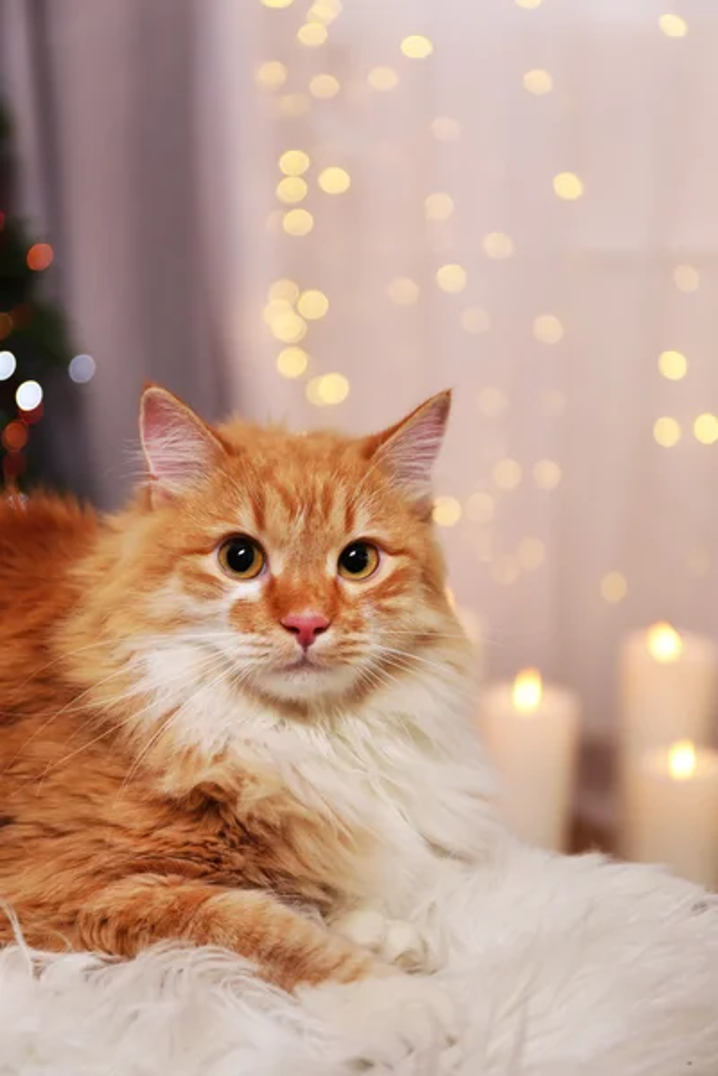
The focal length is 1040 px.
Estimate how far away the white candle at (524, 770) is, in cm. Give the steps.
Endpoints: (535, 669), (535, 844)
True span ≈ 32.0 cm
Span in pixels = 844 - 669 = 175 px
Distance = focal length * true span / span in pixels = 1040 * 32.0 / 175 = 190.2 cm
